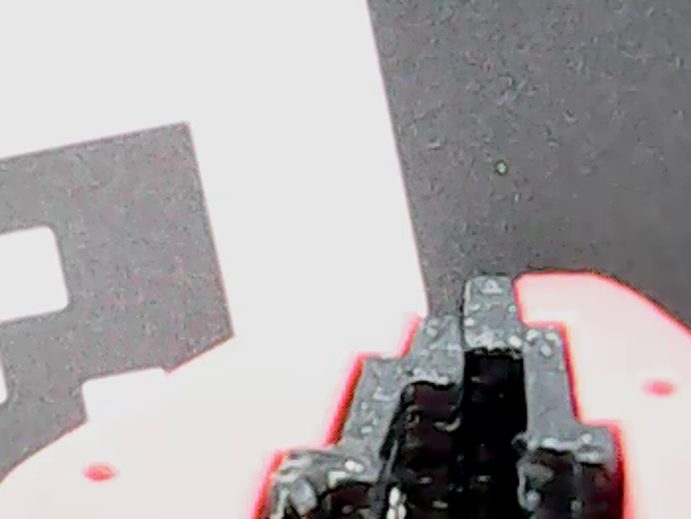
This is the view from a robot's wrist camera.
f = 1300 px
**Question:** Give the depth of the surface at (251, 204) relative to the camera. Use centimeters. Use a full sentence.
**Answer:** The distance between the lens and the surface at (251, 204) is 9.3 centimeters.

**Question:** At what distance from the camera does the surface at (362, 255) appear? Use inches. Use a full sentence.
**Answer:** The distance from the camera to the surface at (362, 255) is 3.6 inches.

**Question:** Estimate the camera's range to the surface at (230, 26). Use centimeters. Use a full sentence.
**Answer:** Relative to the camera, the surface at (230, 26) sits at a depth of 9.2 centimeters.

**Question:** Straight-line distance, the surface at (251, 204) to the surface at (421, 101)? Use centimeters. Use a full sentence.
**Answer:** The Euclidean distance from the surface at (251, 204) to the surface at (421, 101) measures 1.4 centimeters.

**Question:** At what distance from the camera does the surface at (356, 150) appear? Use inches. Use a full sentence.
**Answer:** From the viewpoint of this photo, the surface at (356, 150) is 3.6 inches away.

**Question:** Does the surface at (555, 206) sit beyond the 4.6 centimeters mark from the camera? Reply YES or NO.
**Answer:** YES

